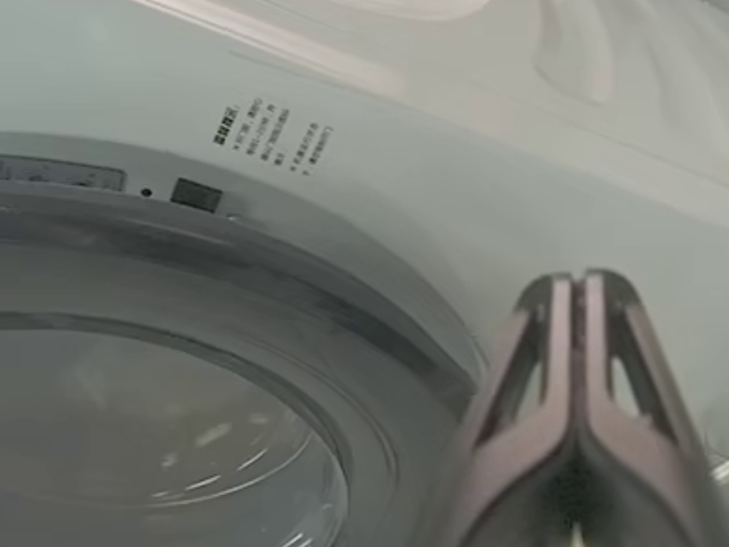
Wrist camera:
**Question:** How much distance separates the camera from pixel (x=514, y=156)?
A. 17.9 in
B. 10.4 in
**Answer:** A

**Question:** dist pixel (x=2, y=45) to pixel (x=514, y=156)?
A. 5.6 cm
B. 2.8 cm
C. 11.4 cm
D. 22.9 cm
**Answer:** D

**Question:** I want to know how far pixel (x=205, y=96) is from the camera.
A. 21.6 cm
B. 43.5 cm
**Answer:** B

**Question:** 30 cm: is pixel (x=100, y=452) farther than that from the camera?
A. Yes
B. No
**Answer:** A

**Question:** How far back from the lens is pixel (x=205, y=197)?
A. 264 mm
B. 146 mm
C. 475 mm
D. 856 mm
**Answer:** C

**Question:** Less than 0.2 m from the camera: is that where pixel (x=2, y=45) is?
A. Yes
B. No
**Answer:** B

